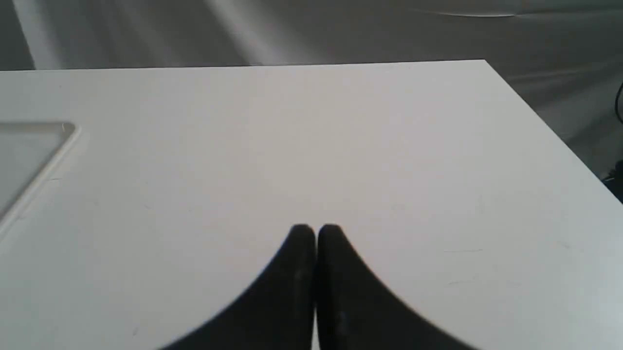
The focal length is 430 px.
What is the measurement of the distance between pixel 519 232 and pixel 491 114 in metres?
0.233

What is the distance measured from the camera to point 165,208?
0.395 m

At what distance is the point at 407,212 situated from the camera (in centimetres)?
40.4

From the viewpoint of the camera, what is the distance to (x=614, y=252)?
0.371 meters

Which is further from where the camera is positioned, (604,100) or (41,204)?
(604,100)

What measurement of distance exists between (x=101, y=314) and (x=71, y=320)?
1.9 cm

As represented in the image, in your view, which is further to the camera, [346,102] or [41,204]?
[346,102]

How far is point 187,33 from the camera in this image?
3.268 ft

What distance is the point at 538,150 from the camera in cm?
50.6

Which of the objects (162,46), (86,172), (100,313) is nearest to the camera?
(100,313)

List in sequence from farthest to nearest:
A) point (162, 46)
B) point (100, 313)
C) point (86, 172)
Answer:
point (162, 46) → point (86, 172) → point (100, 313)

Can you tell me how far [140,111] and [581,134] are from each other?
1192 mm

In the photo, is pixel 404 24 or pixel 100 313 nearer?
pixel 100 313

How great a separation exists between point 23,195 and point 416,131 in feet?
1.372

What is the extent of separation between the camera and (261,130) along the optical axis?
0.517 meters

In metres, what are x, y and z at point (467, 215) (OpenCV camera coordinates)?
(0.145, 0.047, 0.405)

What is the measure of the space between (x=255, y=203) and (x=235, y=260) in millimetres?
72

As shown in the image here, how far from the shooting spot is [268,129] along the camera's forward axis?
1.713ft

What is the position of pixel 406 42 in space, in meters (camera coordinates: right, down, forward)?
(0.229, -0.297, 1.057)

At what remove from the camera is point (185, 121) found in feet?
1.725

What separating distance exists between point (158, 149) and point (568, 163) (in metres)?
0.451

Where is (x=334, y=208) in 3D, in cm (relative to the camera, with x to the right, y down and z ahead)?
(2.1, 4.1, 40.5)

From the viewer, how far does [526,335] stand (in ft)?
0.988
